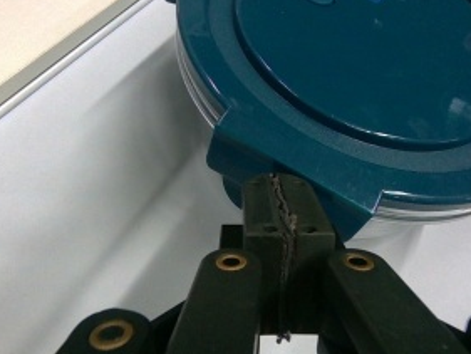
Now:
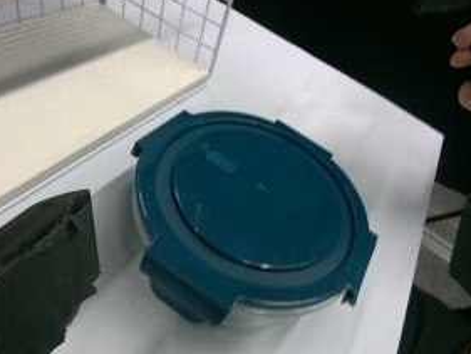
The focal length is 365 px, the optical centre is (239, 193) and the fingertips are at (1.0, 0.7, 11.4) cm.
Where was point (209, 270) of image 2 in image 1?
[325, 152]
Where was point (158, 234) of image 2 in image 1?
[232, 102]
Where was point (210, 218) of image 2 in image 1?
[308, 72]
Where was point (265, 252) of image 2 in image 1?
[404, 119]
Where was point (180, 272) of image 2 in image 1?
[277, 160]
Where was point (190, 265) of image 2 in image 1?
[291, 148]
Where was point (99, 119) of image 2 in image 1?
out of view
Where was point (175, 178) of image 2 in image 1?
[240, 15]
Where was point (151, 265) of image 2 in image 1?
[228, 153]
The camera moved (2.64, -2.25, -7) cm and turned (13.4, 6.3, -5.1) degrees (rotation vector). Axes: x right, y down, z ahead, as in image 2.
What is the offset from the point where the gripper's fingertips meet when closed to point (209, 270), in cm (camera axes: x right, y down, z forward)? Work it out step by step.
Match in image 1: (325, 152)
Lens distortion: small
With the camera's turn undone = (325, 152) rotated by (-13.4, -6.3, 5.1) degrees = (283, 244)
Disparity in x = 283 − 209 = 74 px
Pixels from centre = 283 − 239 = 44 px
Depth = (focal length × move right − pixels from centre × move ahead) / disparity = (365 × 2.64 − 44 × (-7)) / 74 = (963.6 − (-308)) / 74 = 1271.6 / 74 = 17.2 cm
Right of the camera = (x − centre x) × depth / focal length = (209 − 239) × 17.2 / 365 = -1.4 cm
Down from the camera = (y − centre y) × depth / focal length = (270 − 193) × 17.2 / 365 = 3.6 cm
Offset = (right, down, depth) − fingertips = (-1.4, 3.6, 17.2) − (1.0, 0.7, 11.4) = (-2.4, 2.9, 5.8) cm
Would closing now pinch that exact spot? no
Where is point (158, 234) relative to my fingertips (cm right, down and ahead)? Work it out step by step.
Match in image 1: (232, 102)
Lens distortion: small
With the camera's turn undone = (232, 102) rotated by (-13.4, -6.3, 5.1) degrees = (197, 187)
Disparity in y = 187 − 234 = -47 px
Pixels from centre = 187 − 193 = -6 px
Depth = (focal length × move down − pixels from centre × move ahead) / disparity = (365 × (-2.25) − (-6) × (-7)) / (-47) = (-821.25 − 42) / (-47) = -863.25 / (-47) = 18.4 cm
Right of the camera = (x − centre x) × depth / focal length = (158 − 239) × 18.4 / 365 = -4.1 cm
Down from the camera = (y − centre y) × depth / focal length = (234 − 193) × 18.4 / 365 = 2.1 cm
Offset = (right, down, depth) − fingertips = (-4.1, 2.1, 18.4) − (1.0, 0.7, 11.4) = (-5.1, 1.4, 7.0) cm
Would closing now pinch that exact spot? no
